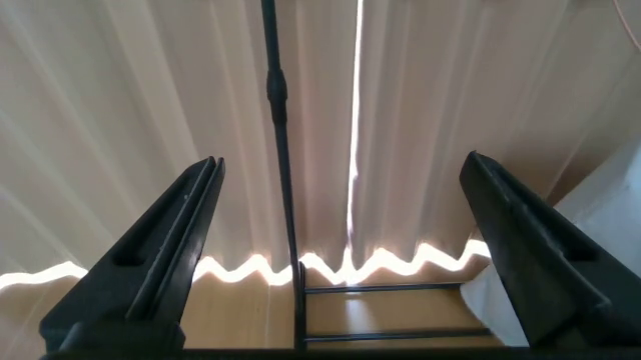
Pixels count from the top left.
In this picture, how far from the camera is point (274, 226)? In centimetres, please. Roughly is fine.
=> About 104 centimetres.
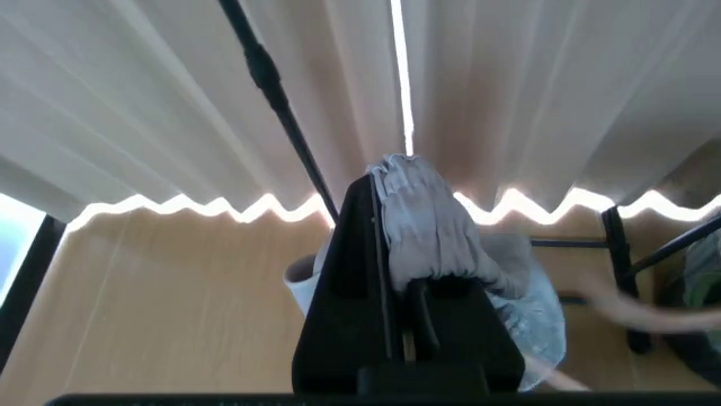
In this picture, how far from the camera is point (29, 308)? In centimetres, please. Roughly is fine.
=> About 137 centimetres.
